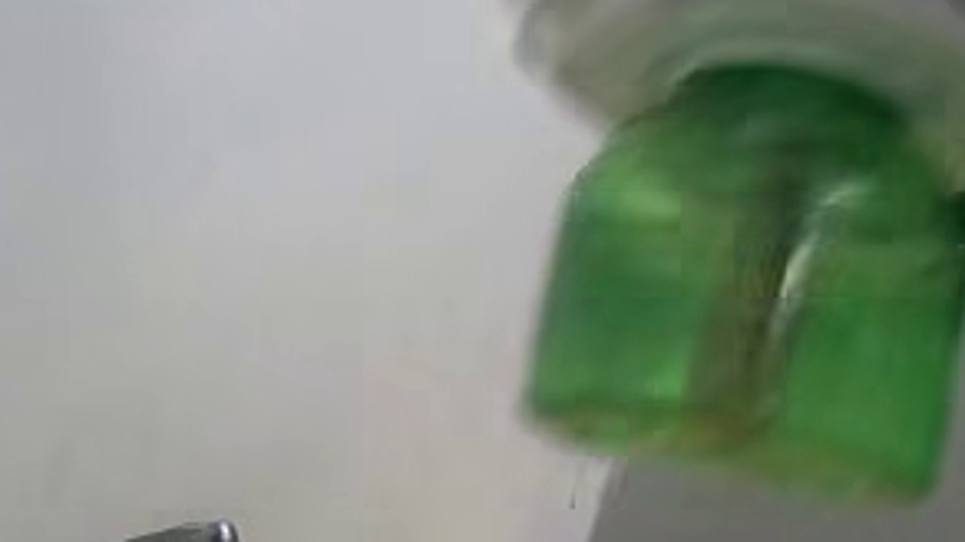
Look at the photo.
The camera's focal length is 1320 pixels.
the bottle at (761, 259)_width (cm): 3.9
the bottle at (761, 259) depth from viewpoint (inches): 4.6
